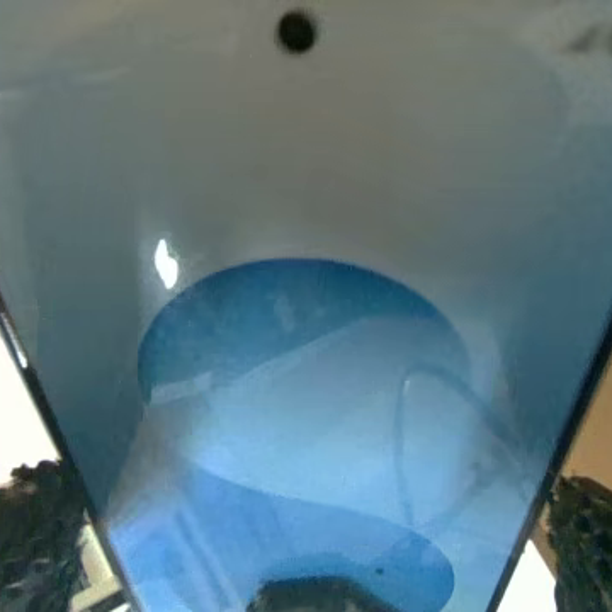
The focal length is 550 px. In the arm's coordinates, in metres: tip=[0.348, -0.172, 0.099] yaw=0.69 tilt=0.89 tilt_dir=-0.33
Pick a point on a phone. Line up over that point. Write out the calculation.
Phone: at (311, 204)
Spot straight below the gripper: (324, 502)
Offset right in the image ≈ 0.015 m (measured in the arm's xy plane; from this camera angle, the point appears left of the landing spot)
Offset up in the image ≈ 0.048 m
Image right, in the arm's axes = (cos(yaw), sin(yaw)) = (cos(0.69), sin(0.69)) = (0.771, 0.637)
Image up, in the arm's axes = (-sin(yaw), cos(yaw)) = (-0.637, 0.771)
Move = offset right × image right + offset up × image up = 0.015 × (0.771, 0.637) + 0.048 × (-0.637, 0.771) = (-0.019, 0.047) m
New position = tip + move = (0.348, -0.172) + (-0.019, 0.047) = (0.329, -0.125) m
Distance to move = √((-0.019)² + 0.047²) = 0.051 m
Already lined up (within 0.02 m)? 0.051 ≥ 0.02, so no
